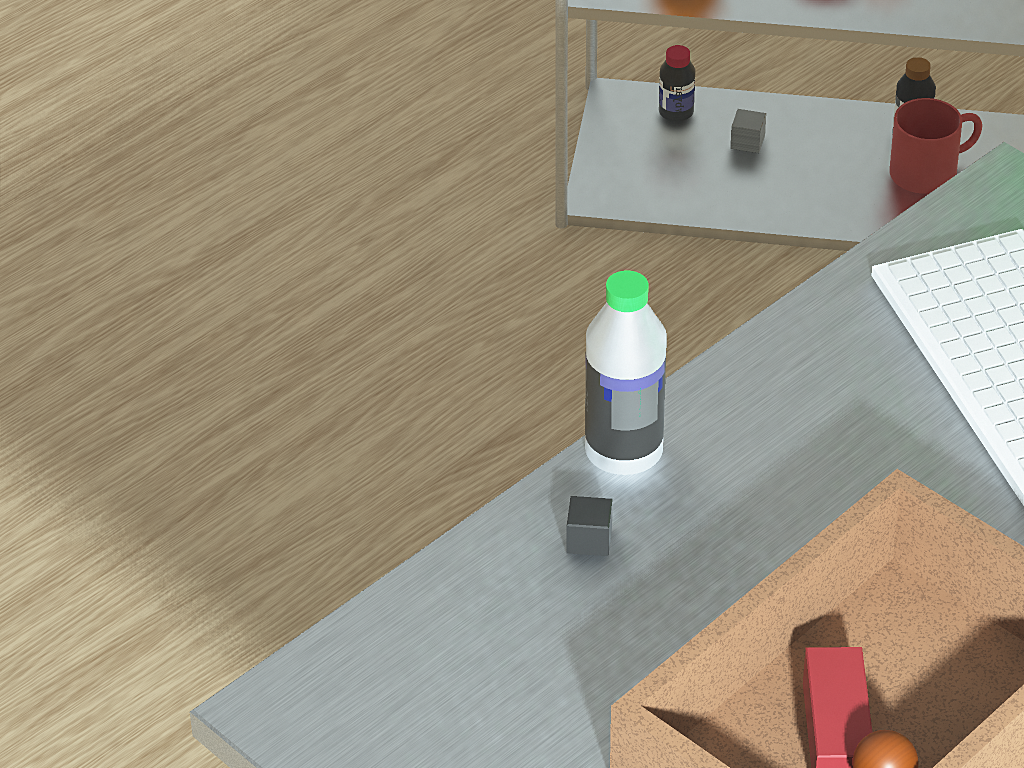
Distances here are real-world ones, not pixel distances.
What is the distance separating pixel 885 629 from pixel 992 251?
401mm

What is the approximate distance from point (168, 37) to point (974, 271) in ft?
6.402

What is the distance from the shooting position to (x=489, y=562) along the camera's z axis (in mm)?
2313

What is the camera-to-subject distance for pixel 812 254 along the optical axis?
3.919 m

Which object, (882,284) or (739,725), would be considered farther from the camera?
(882,284)

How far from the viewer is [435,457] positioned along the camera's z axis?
3672mm

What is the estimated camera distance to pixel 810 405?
2.427 metres

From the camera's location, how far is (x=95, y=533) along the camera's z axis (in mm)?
3590

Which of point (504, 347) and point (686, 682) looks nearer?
point (686, 682)

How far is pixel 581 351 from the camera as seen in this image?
149.52 inches

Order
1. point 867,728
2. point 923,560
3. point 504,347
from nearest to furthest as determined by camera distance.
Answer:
point 867,728 < point 923,560 < point 504,347

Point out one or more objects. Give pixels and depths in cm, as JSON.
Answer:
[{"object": "bottle", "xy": [625, 379], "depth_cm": 230.9}]

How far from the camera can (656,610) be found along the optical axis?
227.8cm

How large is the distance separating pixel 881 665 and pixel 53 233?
76.73 inches

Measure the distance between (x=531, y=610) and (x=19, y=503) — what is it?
4.795ft

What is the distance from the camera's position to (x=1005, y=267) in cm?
251.3

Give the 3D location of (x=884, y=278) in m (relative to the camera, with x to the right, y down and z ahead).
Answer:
(0.290, -0.082, 2.509)

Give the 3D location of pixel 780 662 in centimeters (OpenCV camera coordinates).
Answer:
(18.6, 19.3, 223.7)
